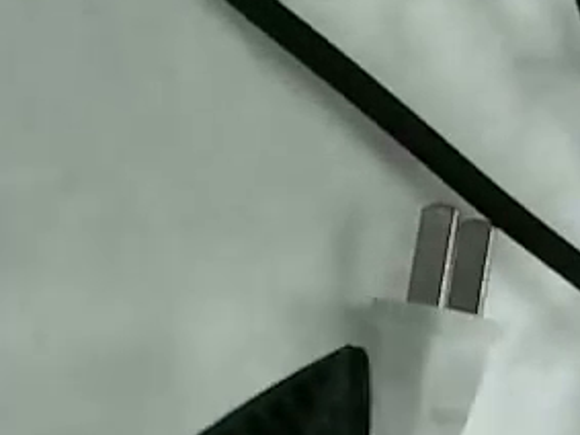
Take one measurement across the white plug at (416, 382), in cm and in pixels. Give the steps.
Real size ≈ 1.5 cm
Edge pixels: (374, 382), (480, 382)
Size in the image = 480 − 374 = 106 px
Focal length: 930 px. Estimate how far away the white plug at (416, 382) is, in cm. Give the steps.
Depth = focal length × real size ÷ size in the image = 930 × 1.5 ÷ 106 = 13.2 cm
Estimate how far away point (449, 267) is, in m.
0.138
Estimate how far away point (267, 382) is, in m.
0.152
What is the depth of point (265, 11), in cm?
14.6
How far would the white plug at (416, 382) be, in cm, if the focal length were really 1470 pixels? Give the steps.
Depth = focal length × real size ÷ size in the image = 1470 × 1.5 ÷ 106 = 20.8 cm
